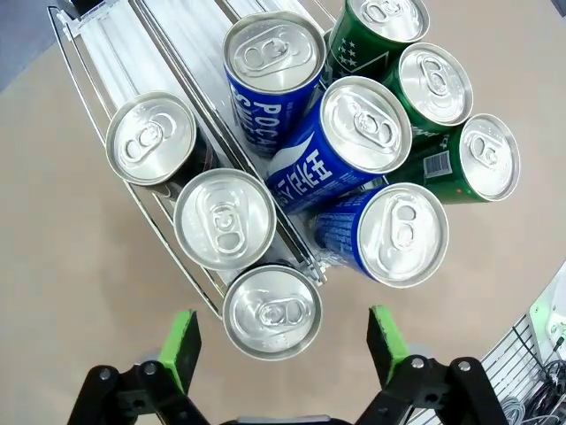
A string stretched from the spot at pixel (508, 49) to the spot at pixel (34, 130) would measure 60.5 cm.
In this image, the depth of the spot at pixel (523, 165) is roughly 32.0 cm.
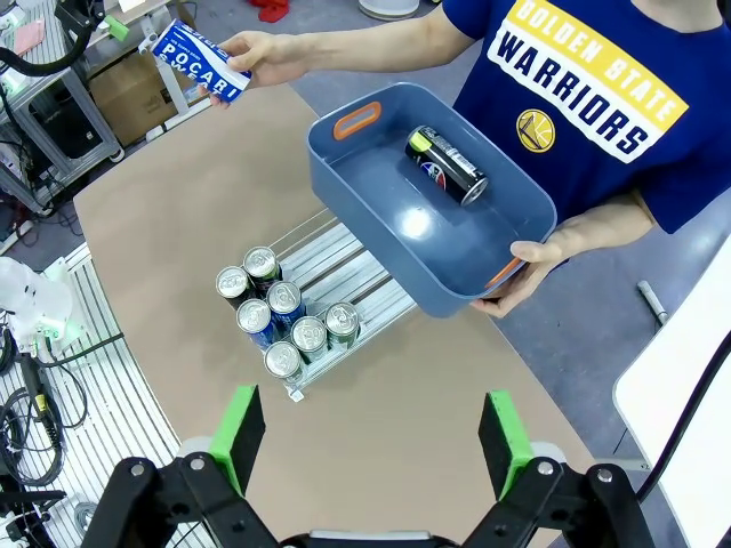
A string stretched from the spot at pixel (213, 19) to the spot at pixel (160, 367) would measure 245.5 cm.
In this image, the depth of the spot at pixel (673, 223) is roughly 48.4 cm.
